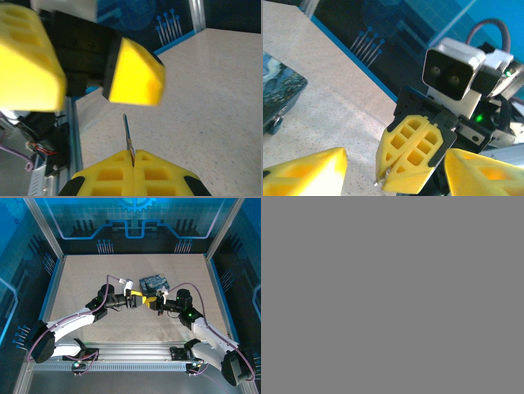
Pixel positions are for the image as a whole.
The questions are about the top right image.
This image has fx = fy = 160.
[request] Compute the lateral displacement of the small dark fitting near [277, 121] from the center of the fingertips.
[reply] 8.2 inches left
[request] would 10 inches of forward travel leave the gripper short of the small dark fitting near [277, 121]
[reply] nope
